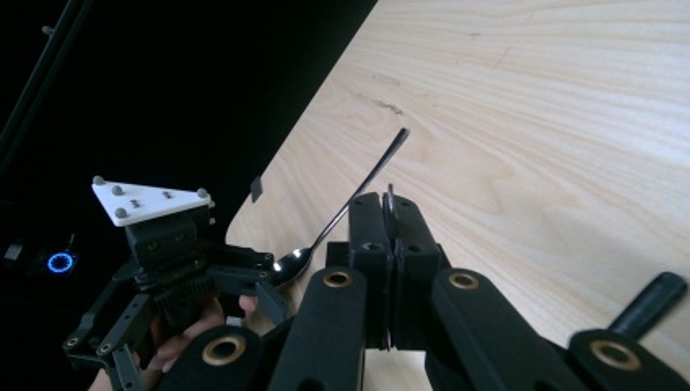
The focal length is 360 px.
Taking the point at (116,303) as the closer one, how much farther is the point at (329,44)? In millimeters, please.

by 799 mm

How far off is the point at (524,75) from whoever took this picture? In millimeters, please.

Depth: 224 mm.

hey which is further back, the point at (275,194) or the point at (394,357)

My answer is the point at (275,194).

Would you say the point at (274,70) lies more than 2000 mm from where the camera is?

no

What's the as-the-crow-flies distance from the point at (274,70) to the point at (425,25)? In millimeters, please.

That's roughly 751 mm.

